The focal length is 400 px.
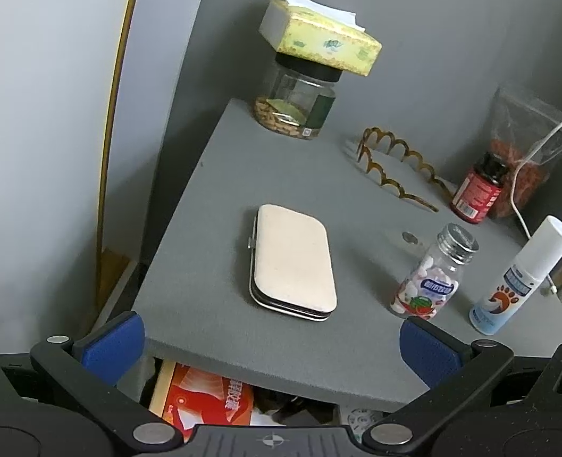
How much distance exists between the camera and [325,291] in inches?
11.14

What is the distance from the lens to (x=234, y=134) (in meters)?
0.460

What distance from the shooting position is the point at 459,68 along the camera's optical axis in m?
0.541

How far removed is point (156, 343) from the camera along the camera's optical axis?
223 millimetres

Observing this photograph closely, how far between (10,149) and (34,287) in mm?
172

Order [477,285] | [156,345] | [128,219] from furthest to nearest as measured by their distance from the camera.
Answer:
1. [128,219]
2. [477,285]
3. [156,345]

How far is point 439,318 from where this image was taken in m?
0.336

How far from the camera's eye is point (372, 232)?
1.315 ft

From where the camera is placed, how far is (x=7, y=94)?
0.219m

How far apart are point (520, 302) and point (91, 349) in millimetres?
365

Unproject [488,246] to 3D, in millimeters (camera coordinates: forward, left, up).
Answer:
(481, -271, -22)

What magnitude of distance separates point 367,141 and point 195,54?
277 mm

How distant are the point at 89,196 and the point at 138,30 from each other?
0.765 feet

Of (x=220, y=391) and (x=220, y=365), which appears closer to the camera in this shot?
(x=220, y=365)

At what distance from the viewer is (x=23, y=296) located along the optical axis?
0.340m

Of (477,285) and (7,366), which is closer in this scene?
(7,366)

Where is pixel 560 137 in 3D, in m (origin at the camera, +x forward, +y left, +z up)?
(0.471, -0.401, 0.131)
